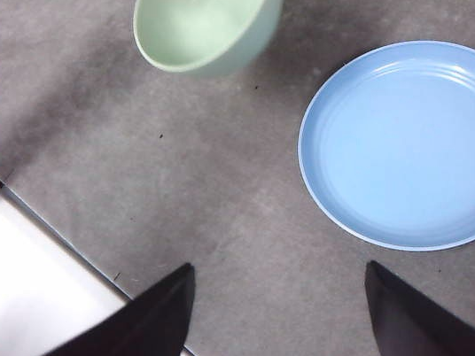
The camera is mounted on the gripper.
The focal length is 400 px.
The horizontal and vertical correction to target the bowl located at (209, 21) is 65 millimetres left and 74 millimetres up.
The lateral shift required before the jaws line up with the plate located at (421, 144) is 130 millimetres right.
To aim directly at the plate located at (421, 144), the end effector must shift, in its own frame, down.
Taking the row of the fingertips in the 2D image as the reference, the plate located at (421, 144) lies above it.
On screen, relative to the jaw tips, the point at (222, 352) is lower.
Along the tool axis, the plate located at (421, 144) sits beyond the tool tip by 247 millimetres.
